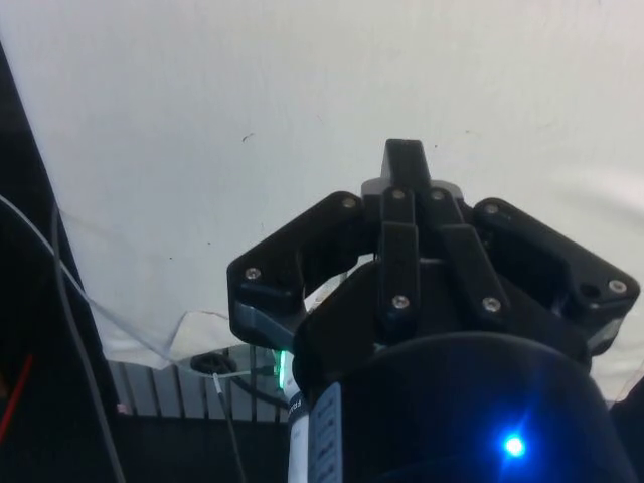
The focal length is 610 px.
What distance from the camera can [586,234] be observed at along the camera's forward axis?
0.724 m

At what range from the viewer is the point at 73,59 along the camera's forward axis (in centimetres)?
58.1

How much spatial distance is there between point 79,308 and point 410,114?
1.732ft

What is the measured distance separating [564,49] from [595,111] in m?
0.080

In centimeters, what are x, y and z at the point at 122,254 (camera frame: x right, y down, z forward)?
(-25.2, 0.2, 76.8)

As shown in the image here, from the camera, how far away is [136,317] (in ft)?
2.813

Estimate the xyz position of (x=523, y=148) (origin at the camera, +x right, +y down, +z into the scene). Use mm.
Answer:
(208, -108, 641)

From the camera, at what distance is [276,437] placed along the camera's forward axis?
3.527ft

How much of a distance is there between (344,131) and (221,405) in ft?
1.865

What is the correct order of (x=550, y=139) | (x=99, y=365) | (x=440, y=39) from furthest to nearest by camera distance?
(x=99, y=365), (x=550, y=139), (x=440, y=39)

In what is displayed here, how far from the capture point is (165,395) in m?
1.005

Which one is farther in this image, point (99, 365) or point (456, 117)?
point (99, 365)

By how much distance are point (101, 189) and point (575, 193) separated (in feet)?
1.736

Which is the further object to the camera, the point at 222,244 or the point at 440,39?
the point at 222,244

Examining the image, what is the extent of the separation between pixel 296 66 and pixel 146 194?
0.238 metres

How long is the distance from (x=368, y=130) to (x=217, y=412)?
0.611 m

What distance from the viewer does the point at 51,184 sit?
0.690m

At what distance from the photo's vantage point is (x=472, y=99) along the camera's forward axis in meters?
0.601

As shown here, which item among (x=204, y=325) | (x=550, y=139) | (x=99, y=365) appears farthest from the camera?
(x=99, y=365)

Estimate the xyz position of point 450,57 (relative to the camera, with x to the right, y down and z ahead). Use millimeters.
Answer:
(117, -181, 572)

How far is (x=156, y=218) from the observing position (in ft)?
2.375

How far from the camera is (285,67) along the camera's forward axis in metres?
0.582
